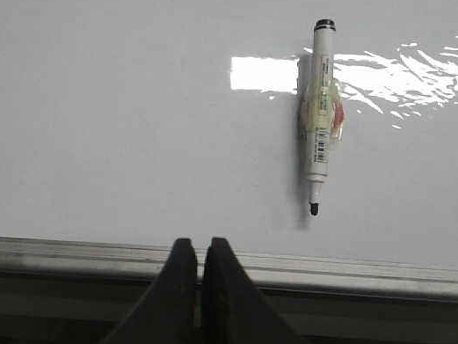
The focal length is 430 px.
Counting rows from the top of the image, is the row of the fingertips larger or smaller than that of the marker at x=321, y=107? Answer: larger
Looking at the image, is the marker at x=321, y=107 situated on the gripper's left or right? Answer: right
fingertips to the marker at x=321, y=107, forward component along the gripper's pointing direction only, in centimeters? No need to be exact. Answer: 18 centimeters
